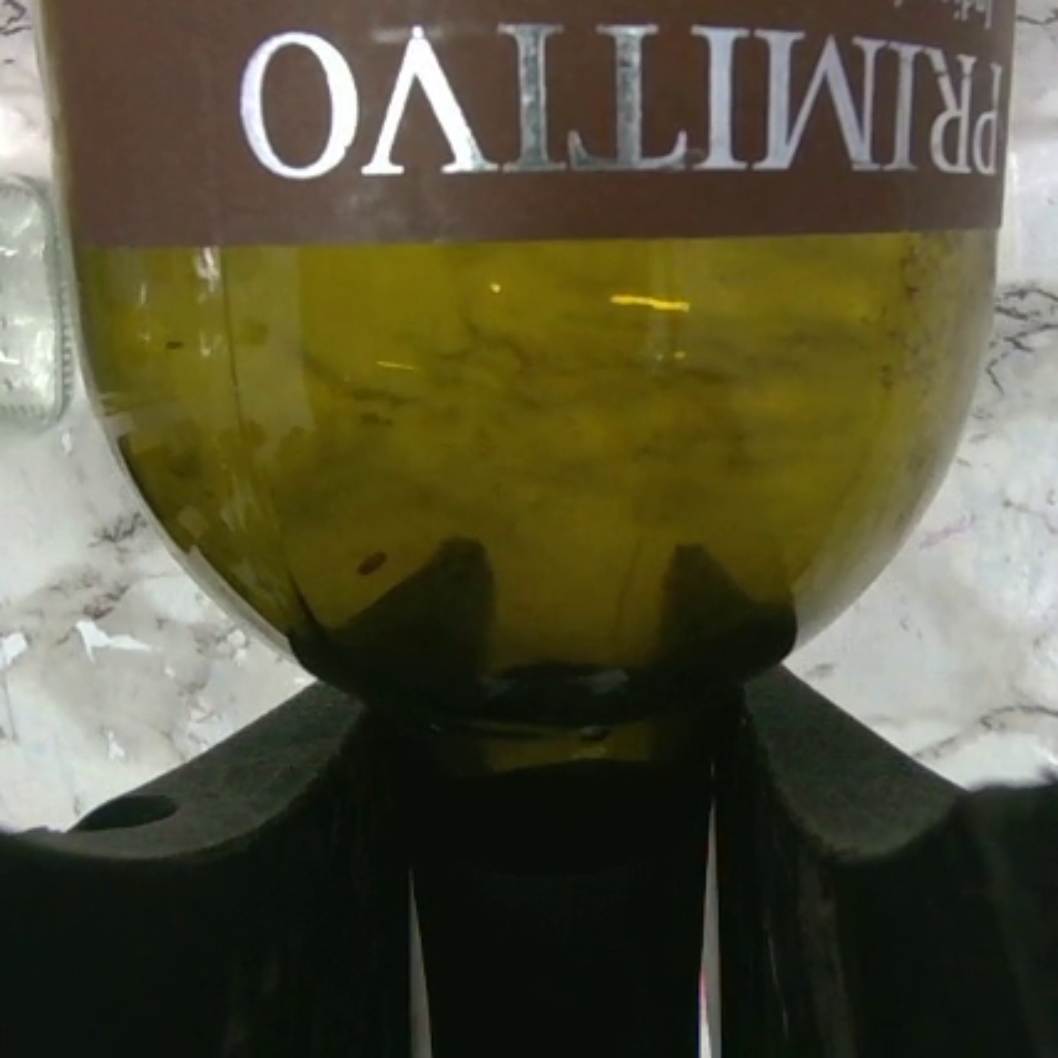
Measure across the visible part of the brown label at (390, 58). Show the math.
True size ~ 6.4 cm
Edge pixels: (48, 58), (1009, 58)
Size in pixels = 1009 - 48 = 961 px
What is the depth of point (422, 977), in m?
0.11
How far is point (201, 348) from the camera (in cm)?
6.7
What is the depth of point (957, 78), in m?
0.07
